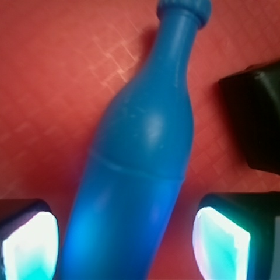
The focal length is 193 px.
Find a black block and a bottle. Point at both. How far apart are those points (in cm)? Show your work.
Black block: at (270, 117), depth ≈ 6.5 cm
Bottle: at (139, 151), depth ≈ 5.3 cm
Gap across the image ≈ 5.0 cm
Depth gap = 6.5 - 5.3 = 1.2 cm
Straight-line distance = sqrt(gap across the image^2 + depth gap^2) = sqrt(5.0^2 + 1.2^2) = 5.1 cm
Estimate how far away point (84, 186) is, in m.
0.06
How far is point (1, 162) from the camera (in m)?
0.08
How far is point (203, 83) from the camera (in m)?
0.08
